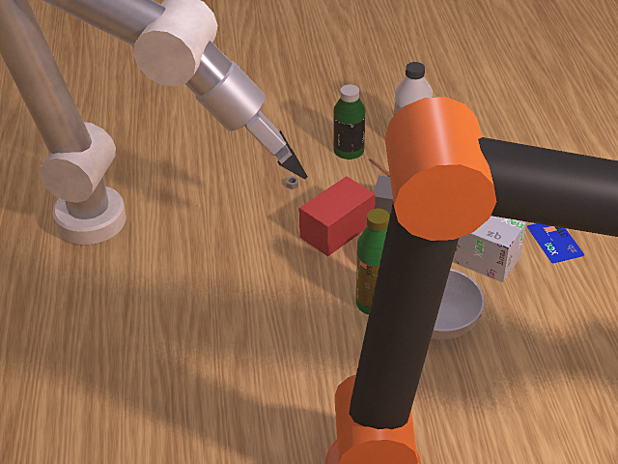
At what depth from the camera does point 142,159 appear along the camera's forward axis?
1.720m

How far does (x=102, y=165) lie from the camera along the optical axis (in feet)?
4.961

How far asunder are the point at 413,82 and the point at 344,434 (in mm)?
682

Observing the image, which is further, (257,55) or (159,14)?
(257,55)

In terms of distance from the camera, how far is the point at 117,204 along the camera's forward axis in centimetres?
158.4

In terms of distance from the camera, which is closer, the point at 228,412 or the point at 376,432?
the point at 376,432

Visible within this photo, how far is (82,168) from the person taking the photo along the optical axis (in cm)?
147.0

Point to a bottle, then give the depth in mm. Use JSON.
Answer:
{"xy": [349, 124], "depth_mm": 1661}

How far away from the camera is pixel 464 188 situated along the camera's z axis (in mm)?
879

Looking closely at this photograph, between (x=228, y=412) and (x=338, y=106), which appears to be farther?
(x=338, y=106)

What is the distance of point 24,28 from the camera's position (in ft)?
4.459

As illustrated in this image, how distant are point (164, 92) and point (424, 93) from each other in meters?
0.491

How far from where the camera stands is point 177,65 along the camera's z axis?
1.291 metres

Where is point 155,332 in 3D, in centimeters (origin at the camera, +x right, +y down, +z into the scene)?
(-21.3, 13.9, 144.0)

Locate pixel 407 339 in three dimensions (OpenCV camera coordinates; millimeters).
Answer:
(98, 107, 1033)

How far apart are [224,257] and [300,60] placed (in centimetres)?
53.2

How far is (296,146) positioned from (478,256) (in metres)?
0.402

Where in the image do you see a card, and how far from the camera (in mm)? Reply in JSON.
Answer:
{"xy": [555, 243], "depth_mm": 1557}

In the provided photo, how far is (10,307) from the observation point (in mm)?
1478
